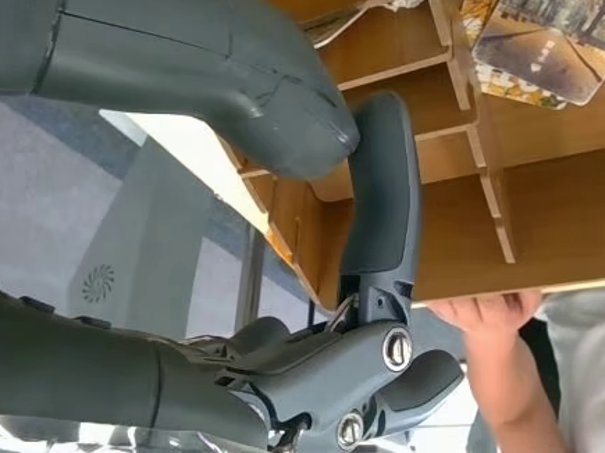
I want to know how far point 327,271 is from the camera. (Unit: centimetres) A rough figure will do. 30 cm from the camera.
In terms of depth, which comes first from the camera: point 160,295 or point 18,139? Point 160,295, it seems.
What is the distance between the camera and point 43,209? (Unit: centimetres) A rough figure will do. Its depth is about 235 cm.
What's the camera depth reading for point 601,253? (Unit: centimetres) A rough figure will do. 24 cm or so.
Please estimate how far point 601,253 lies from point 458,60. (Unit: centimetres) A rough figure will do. That's roughly 10 cm.
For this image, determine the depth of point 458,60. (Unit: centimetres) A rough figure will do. Its depth is about 21 cm.
